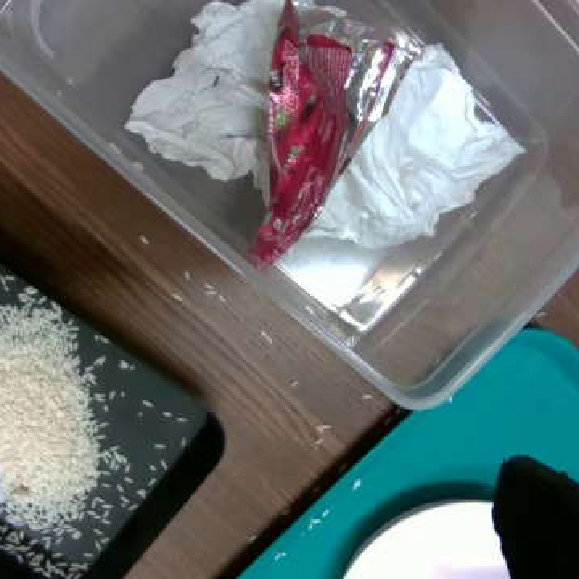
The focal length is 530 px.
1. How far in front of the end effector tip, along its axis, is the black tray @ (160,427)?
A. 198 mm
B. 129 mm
A. 198 mm
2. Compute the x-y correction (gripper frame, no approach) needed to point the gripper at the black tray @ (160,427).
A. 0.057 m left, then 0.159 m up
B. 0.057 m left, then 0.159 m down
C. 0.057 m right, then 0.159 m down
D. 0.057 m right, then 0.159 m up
B. 0.057 m left, then 0.159 m down
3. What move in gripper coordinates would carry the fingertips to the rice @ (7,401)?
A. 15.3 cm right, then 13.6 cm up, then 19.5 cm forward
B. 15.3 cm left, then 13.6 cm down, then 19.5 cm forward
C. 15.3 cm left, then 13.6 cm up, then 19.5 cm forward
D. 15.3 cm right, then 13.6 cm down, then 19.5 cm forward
B. 15.3 cm left, then 13.6 cm down, then 19.5 cm forward
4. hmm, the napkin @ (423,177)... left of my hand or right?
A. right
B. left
A. right
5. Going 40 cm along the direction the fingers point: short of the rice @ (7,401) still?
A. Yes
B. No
B. No
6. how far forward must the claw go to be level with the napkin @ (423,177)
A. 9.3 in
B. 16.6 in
A. 9.3 in
